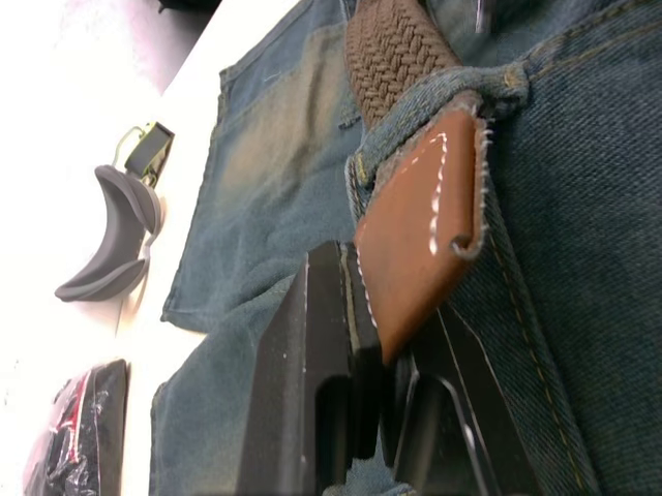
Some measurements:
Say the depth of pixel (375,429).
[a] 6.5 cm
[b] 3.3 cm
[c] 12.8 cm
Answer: a
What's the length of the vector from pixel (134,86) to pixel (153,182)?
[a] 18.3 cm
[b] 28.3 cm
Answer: b
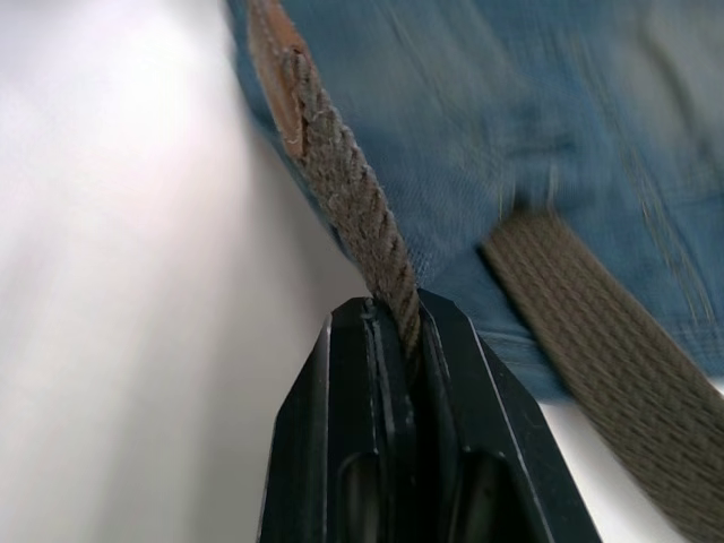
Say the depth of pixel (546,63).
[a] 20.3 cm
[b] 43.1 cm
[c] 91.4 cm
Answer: a
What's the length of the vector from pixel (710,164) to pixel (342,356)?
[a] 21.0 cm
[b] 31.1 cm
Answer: a
